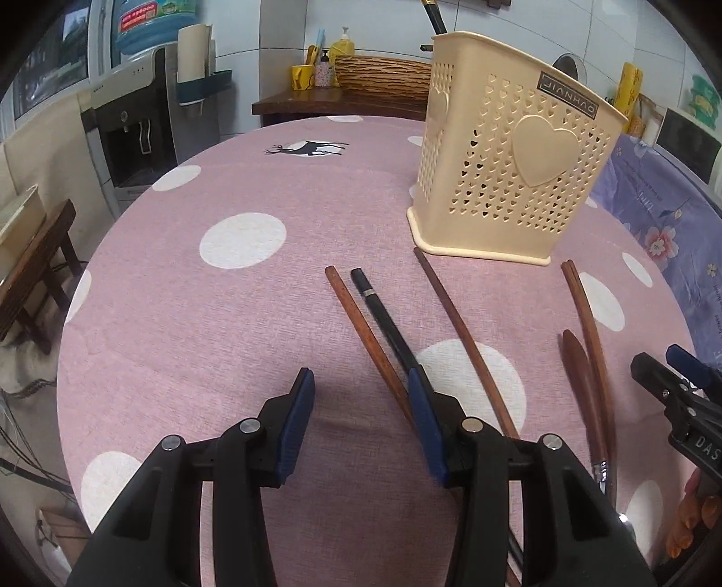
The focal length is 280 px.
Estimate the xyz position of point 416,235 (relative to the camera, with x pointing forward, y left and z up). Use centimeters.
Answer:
(20.4, -4.1, 5.1)

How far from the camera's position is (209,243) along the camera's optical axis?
0.616 ft

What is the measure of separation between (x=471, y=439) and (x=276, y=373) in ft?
0.32

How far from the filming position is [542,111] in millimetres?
105

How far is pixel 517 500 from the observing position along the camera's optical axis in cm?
9.3

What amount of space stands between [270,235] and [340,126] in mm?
326

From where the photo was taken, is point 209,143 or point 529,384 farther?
point 209,143

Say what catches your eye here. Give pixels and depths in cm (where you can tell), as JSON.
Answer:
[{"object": "wicker basket", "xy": [384, 81], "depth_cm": 56.8}, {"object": "wooden stool", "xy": [32, 267]}, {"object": "cream perforated utensil holder", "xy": [515, 181], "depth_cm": 14.8}, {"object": "pink dotted tablecloth", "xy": [235, 316], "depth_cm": 14.9}, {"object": "dark wooden spoon handle", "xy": [578, 366], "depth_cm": 13.1}, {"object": "water dispenser", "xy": [136, 118]}]

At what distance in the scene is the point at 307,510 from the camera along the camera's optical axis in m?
0.09

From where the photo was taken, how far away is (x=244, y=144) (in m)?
0.33

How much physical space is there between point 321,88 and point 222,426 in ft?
3.54

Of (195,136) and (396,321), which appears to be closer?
(396,321)

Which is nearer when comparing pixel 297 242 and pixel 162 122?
pixel 297 242

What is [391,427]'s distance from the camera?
0.12 m

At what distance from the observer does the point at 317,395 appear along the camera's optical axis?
12.5cm

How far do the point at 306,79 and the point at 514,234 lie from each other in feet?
3.28

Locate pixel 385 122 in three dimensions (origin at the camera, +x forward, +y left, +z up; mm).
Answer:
(449, -45, 347)

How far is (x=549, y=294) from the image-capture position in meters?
0.18
